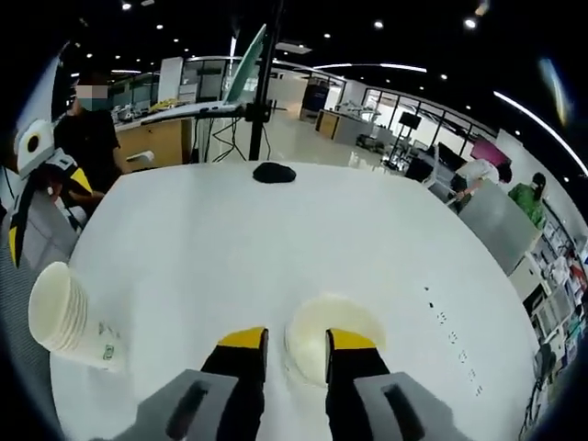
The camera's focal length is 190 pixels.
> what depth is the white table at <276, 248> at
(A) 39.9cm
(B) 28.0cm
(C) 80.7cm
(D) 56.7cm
(B)
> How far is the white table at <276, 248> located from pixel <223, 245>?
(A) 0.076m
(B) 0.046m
(A)
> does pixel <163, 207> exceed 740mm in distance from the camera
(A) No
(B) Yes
(A)
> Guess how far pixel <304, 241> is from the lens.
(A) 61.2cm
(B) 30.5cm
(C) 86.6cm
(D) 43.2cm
(B)
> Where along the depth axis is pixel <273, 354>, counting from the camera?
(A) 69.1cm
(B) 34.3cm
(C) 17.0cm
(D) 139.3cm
(C)
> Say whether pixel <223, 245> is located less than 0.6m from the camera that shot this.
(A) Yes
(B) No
(A)
